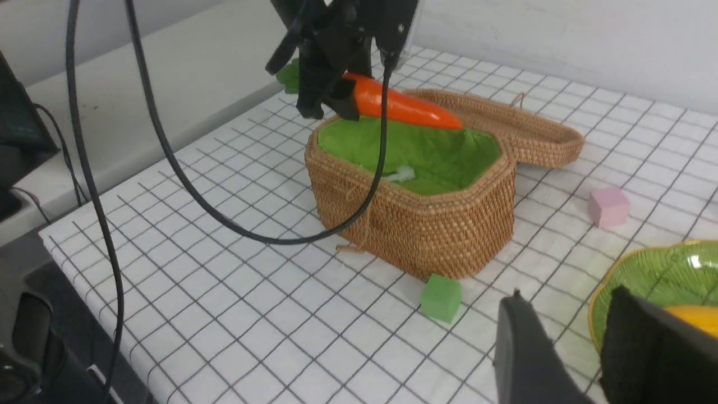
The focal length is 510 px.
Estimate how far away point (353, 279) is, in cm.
65.0
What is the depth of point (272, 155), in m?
0.903
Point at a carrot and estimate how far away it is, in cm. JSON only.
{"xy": [412, 111], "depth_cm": 53.4}
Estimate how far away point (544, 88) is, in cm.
93.7
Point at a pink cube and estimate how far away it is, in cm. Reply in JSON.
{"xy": [609, 205], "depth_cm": 64.2}
